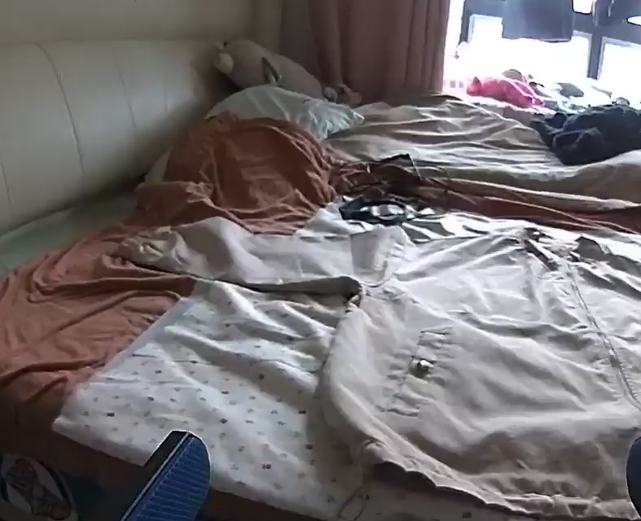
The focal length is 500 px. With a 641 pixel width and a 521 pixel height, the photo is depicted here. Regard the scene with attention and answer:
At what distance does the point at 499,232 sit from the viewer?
1028 mm

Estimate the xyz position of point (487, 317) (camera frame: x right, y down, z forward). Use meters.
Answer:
(0.232, 0.079, 0.668)

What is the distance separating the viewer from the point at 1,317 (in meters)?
0.614

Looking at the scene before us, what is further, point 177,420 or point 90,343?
point 90,343

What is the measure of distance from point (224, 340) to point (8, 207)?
2.011 feet

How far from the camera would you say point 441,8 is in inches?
68.65

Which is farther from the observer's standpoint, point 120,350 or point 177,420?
point 120,350

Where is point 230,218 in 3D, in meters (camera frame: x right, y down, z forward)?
(-0.182, -0.084, 0.990)

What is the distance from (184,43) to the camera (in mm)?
1471

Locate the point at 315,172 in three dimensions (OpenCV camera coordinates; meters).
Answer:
(-0.015, -0.222, 1.255)

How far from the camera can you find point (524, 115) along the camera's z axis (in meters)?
1.837

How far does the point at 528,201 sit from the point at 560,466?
0.931 metres

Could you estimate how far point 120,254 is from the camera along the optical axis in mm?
845

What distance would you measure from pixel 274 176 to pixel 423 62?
0.989 meters

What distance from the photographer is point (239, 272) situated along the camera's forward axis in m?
0.759

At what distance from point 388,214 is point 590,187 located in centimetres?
60.1

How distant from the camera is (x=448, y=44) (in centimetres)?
181.7

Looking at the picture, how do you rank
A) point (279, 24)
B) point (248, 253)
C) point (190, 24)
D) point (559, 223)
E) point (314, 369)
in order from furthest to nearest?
point (279, 24), point (190, 24), point (559, 223), point (248, 253), point (314, 369)

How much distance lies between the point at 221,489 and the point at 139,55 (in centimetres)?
122.6

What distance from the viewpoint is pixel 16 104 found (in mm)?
839

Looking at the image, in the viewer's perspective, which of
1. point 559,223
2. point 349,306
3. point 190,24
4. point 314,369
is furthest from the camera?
point 190,24

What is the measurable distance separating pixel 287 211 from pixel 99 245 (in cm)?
42.8

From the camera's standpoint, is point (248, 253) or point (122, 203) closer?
point (248, 253)
